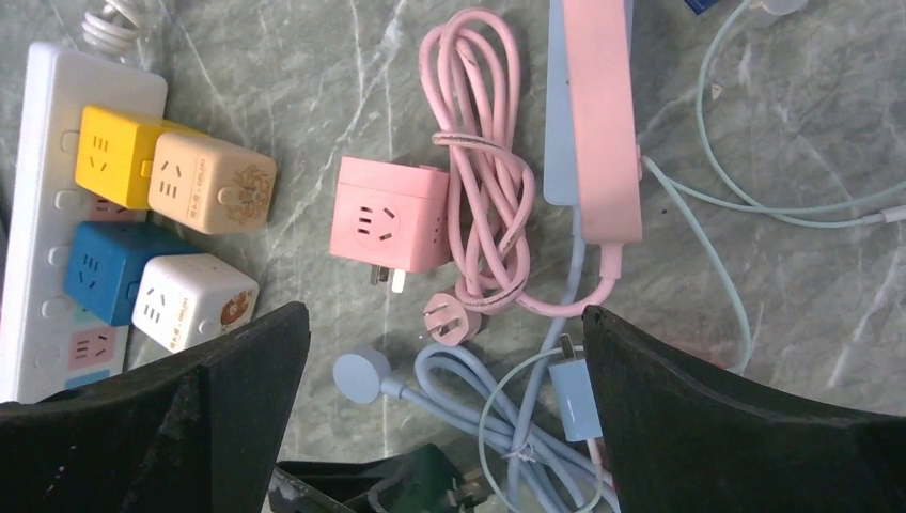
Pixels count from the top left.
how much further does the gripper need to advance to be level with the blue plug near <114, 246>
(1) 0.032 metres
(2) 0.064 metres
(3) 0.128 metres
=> 3
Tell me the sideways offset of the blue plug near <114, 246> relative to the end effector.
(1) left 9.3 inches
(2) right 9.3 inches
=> 1
